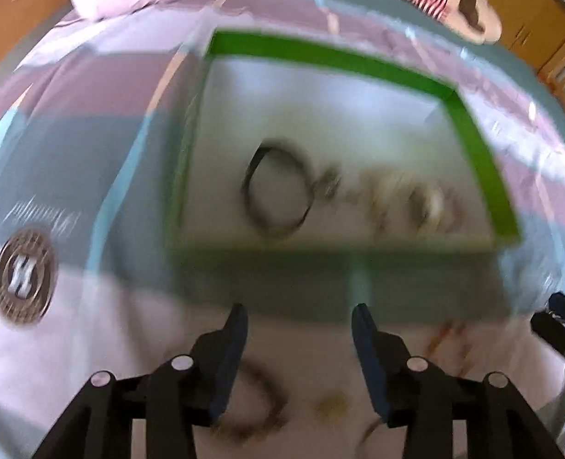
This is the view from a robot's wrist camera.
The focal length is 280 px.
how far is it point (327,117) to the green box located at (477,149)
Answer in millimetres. 166 mm.
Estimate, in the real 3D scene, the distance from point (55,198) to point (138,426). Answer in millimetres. 192 mm.
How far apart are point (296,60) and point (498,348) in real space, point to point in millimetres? 361 mm.
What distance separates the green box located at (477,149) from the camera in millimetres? 240 mm.
